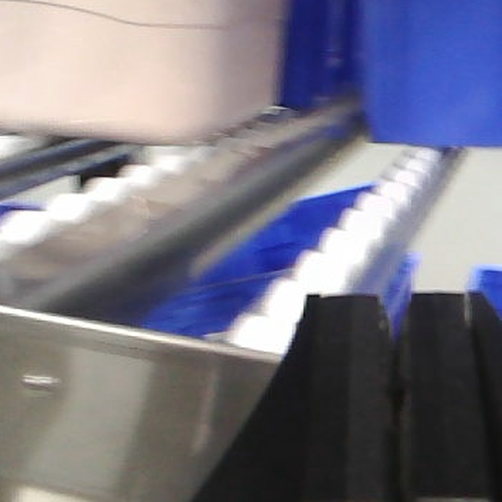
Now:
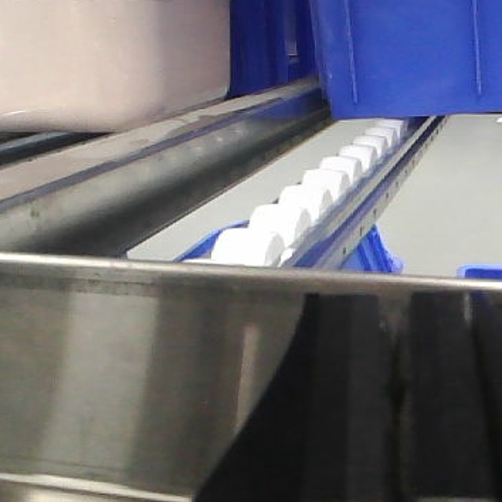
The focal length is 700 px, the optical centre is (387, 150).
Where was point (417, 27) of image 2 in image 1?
[460, 65]
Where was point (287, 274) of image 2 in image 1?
hidden
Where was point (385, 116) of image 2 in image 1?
[424, 146]
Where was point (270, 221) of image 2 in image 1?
[324, 270]
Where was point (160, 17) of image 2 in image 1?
[224, 44]
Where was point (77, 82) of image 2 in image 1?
[146, 101]
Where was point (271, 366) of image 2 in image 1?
hidden
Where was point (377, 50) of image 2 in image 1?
[421, 82]
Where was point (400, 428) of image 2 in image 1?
on the gripper
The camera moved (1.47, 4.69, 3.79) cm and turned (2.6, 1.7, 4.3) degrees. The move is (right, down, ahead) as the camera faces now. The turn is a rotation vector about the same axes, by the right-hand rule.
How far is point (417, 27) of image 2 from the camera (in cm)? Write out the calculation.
In image 1: (460, 65)
Lens distortion: small
Corrected for the turn = (460, 65) rotated by (-2.6, -1.7, -4.3) degrees = (433, 93)
Shift in y = 93 − 27 = 66 px
Pixels from centre = 93 − 150 = -57 px
Depth = (focal length × move down − pixels from centre × move ahead) ÷ shift = (700 × 4.69 − (-57) × 3.79) ÷ 66 = (3283 − (-216.03)) ÷ 66 = 3499.03 ÷ 66 = 53.0 cm
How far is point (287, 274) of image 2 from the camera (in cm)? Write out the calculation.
In image 1: hidden, so can't triangulate
Depth ≈ 17.8 cm
